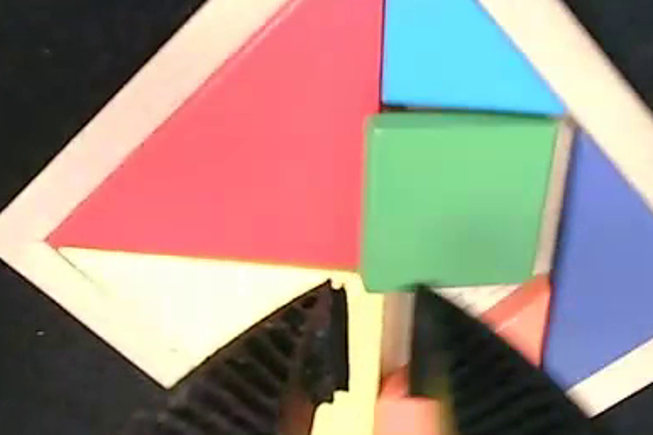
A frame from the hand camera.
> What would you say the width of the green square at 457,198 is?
41 mm
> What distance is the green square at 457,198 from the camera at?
149 mm
